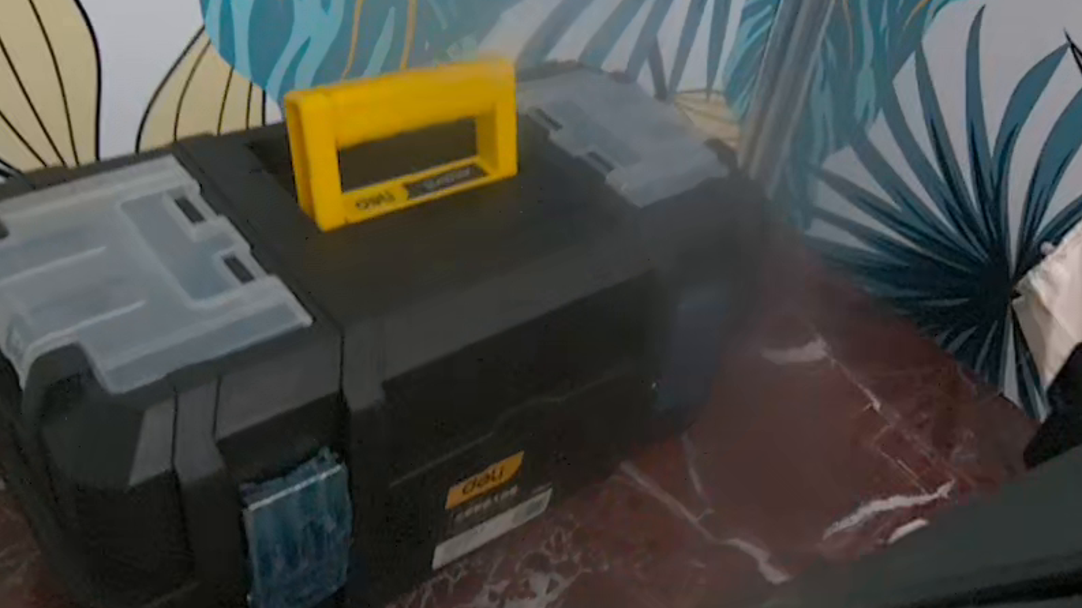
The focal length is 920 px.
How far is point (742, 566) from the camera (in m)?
0.580
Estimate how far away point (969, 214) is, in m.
0.794
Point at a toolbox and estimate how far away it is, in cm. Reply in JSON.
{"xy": [300, 342], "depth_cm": 37.5}
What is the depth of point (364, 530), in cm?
42.5
